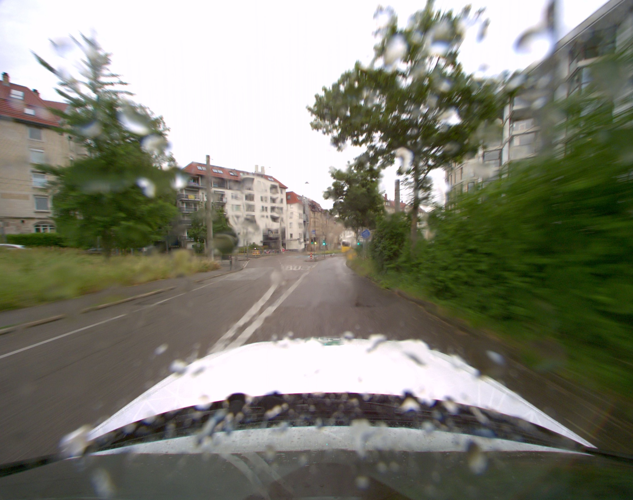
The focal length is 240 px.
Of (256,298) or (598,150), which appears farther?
(256,298)

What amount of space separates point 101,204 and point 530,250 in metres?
19.0

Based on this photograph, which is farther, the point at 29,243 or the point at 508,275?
the point at 29,243

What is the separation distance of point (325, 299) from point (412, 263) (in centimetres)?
407

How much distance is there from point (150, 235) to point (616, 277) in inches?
664

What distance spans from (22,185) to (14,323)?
144 feet

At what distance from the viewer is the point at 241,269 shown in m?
19.6

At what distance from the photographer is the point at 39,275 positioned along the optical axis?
888 cm

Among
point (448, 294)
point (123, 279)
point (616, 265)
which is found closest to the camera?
point (616, 265)

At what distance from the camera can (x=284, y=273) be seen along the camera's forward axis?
15.9 metres

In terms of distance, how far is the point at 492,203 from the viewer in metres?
3.98

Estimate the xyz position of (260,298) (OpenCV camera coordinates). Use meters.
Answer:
(-1.90, 1.58, 7.52)

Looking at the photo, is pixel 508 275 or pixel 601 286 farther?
pixel 508 275

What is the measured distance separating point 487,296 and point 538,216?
1485 millimetres

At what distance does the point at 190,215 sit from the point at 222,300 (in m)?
41.8

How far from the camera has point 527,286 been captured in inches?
131

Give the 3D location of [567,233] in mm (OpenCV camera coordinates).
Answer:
(3153, -194, 3028)

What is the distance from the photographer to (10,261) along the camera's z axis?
25.4 ft

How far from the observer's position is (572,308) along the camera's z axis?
2.78 m

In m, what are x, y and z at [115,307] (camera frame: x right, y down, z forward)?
(-6.20, 1.76, 7.15)

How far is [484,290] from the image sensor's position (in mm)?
4389

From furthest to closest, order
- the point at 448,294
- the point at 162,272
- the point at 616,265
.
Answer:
the point at 162,272
the point at 448,294
the point at 616,265

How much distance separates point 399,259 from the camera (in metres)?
9.36
